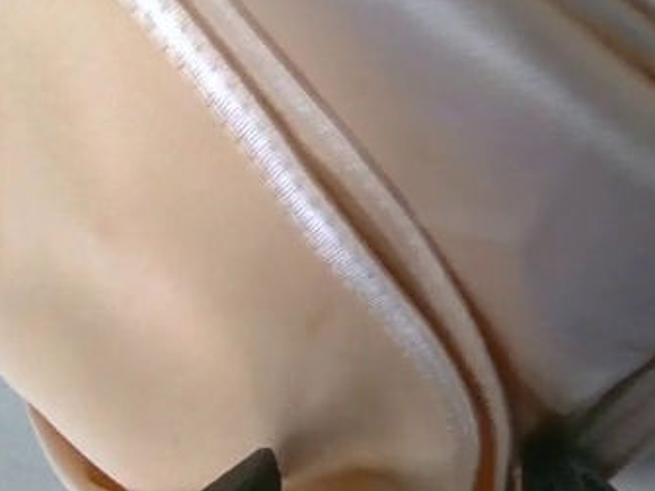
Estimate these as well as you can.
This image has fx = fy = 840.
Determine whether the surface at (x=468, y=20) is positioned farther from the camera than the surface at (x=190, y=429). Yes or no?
No.

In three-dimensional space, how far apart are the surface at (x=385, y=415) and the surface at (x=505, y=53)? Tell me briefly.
Going straight from the surface at (x=385, y=415) to the surface at (x=505, y=53) covers 5.6 centimeters.

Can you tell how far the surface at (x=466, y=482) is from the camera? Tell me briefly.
In this image, the depth of the surface at (x=466, y=482) is roughly 11.8 centimeters.

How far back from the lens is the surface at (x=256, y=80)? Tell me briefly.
The surface at (x=256, y=80) lies at roughly 11.8 centimeters from the camera.

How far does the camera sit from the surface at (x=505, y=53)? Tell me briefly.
In this image, the depth of the surface at (x=505, y=53) is roughly 9.9 centimeters.

